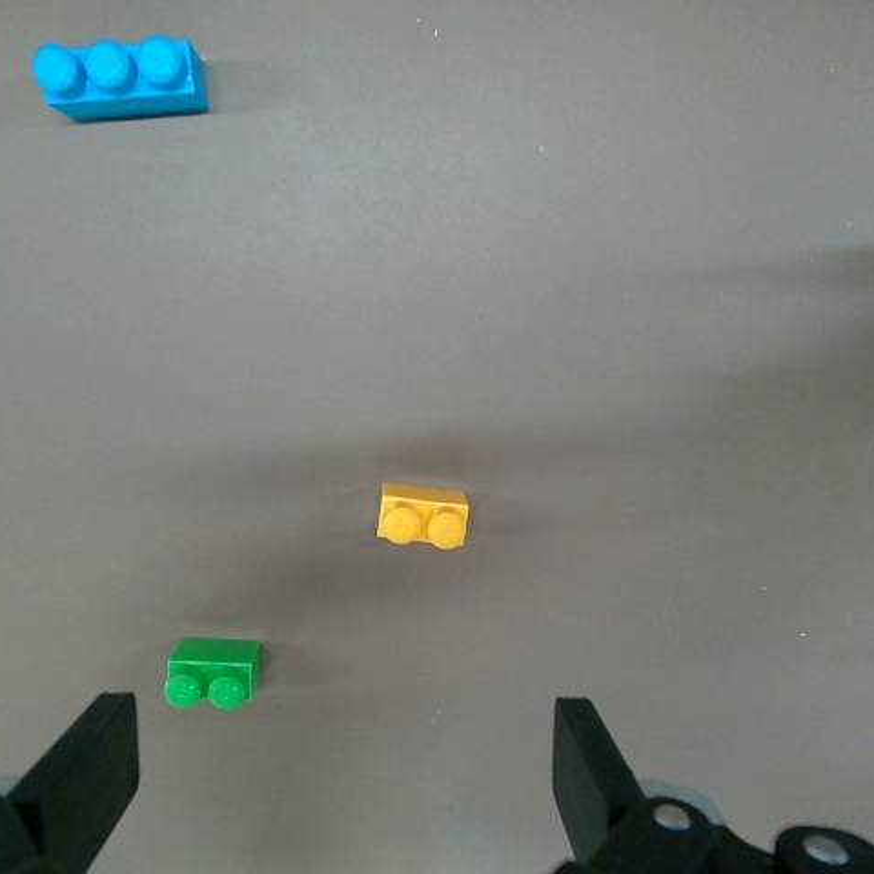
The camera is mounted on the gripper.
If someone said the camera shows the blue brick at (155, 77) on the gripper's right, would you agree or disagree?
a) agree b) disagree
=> b)
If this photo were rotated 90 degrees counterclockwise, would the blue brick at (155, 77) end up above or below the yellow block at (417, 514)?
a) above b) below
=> b)
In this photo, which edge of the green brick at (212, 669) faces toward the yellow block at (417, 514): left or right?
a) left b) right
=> b)
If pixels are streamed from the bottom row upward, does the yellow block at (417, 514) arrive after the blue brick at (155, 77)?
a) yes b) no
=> b)
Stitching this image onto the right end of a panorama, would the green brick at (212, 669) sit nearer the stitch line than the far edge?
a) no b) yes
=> b)
